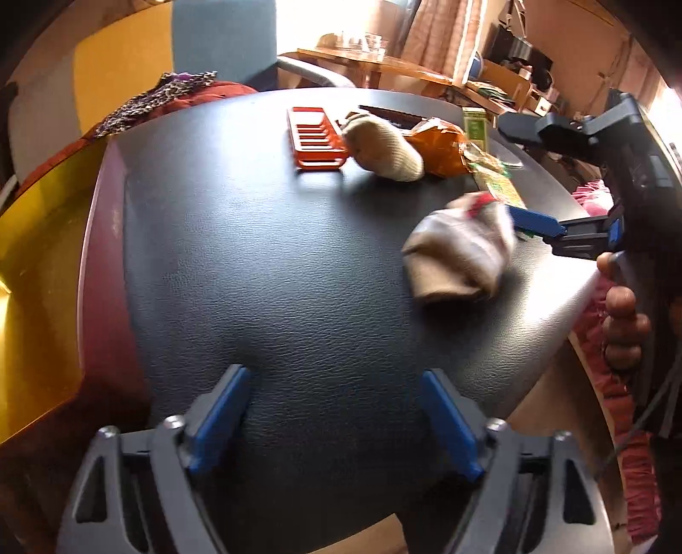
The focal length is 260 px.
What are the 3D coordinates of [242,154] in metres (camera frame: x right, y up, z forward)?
(-0.096, 0.148, 0.230)

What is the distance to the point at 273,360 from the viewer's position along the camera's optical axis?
0.428 ft

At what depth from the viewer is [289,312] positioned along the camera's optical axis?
14.6 cm

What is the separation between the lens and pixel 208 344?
129 mm

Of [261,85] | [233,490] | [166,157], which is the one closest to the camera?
[233,490]

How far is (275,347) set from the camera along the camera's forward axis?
0.440 feet

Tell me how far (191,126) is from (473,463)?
433 mm

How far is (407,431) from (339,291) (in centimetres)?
8.9

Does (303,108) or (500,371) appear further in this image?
(303,108)

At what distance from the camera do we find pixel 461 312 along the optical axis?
161mm

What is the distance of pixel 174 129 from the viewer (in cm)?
26.4

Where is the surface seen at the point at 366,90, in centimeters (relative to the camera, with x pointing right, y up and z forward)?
(6.7, 44.3, 42.8)

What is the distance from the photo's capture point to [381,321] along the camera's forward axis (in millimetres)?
150

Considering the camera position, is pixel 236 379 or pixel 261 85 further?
pixel 261 85

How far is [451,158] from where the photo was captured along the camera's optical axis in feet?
0.714

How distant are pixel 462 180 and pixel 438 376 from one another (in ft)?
0.832

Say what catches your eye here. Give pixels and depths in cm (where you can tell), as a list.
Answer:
- chair (222, 43)
- black table (277, 264): 16.2 cm

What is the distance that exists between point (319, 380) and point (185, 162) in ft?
0.838
